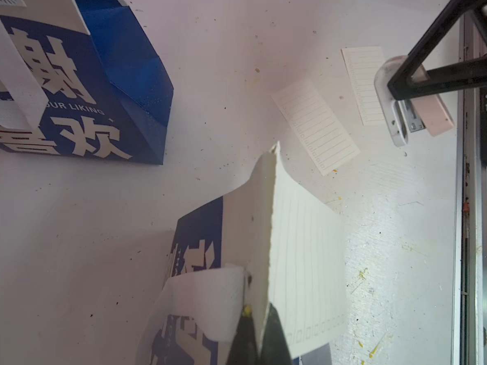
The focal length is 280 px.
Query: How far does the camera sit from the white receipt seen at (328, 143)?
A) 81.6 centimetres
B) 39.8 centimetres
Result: B)
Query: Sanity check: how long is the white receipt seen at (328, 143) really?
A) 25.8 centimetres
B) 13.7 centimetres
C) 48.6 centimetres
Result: B)
